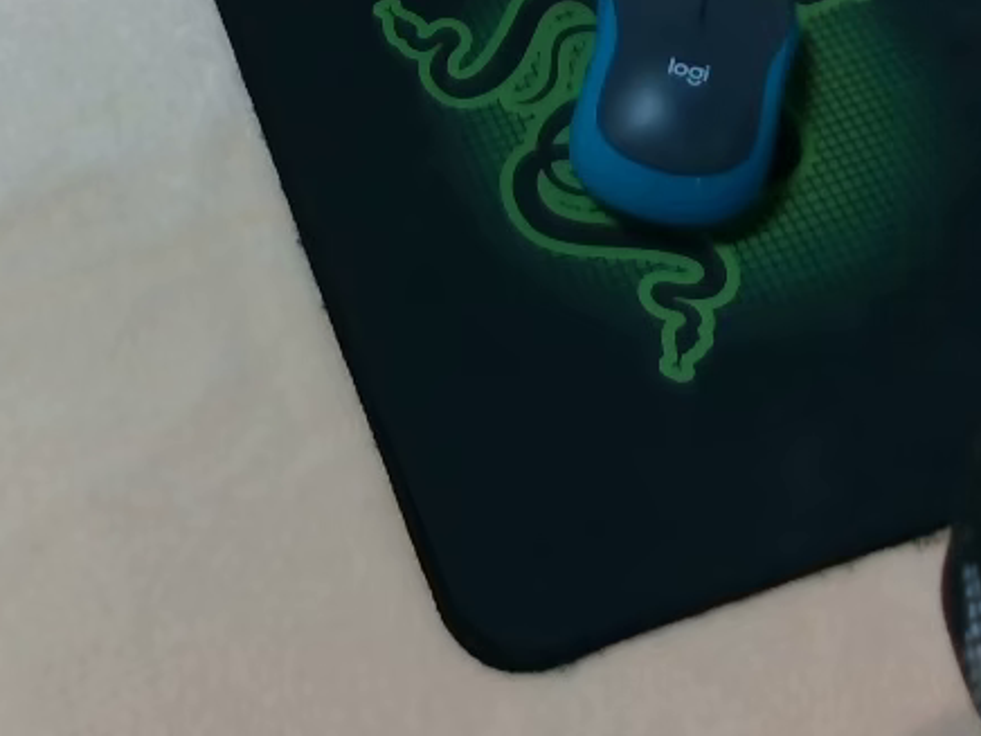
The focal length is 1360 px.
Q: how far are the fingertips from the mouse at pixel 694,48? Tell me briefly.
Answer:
roughly 27.9 cm
